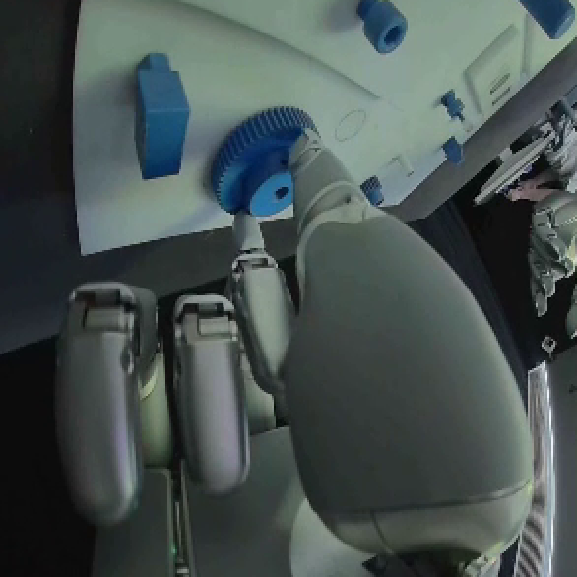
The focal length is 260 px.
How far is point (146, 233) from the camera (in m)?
0.130
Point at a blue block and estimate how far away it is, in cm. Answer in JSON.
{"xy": [158, 111], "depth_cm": 5.4}
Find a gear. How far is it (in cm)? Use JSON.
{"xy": [258, 162], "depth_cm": 12.1}
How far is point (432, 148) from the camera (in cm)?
26.5
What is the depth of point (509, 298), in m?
2.152
